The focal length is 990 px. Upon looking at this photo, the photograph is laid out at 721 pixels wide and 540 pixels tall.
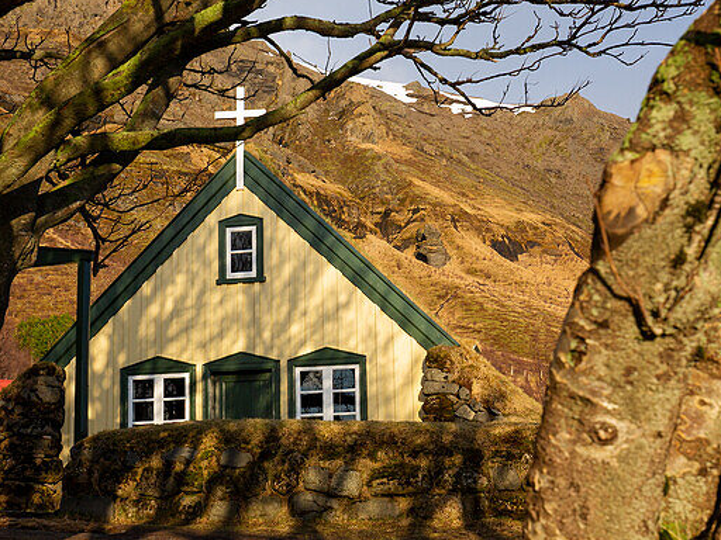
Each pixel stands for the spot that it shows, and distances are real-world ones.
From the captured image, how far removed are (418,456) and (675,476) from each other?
11734mm

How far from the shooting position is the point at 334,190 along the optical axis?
7929 centimetres

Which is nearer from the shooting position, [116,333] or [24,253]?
[24,253]

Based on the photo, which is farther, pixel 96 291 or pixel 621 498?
pixel 96 291

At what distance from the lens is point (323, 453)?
14881mm

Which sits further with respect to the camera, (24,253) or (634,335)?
(24,253)

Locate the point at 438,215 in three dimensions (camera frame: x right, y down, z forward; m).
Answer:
(6.24, -4.29, 78.77)

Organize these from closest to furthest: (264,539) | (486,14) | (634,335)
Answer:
(634,335) → (486,14) → (264,539)

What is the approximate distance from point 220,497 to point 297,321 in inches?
221

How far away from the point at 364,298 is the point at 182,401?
4.44 metres

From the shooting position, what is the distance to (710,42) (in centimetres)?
288

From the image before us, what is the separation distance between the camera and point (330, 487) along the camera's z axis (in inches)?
577

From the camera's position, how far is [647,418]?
112 inches

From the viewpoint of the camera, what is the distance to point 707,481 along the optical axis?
306cm

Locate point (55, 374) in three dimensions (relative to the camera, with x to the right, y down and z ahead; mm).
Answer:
(-5904, 2042, 19243)

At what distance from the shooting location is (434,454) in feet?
47.8

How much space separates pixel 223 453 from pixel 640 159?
43.0 feet

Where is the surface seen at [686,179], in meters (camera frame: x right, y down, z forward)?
(0.94, -0.26, 2.83)

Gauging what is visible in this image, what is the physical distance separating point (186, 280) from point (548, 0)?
12849mm

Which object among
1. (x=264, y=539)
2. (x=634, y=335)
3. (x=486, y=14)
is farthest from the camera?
(x=264, y=539)

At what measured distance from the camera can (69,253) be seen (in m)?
16.3

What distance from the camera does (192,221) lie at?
68.5 ft

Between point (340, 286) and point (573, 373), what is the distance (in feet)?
55.6
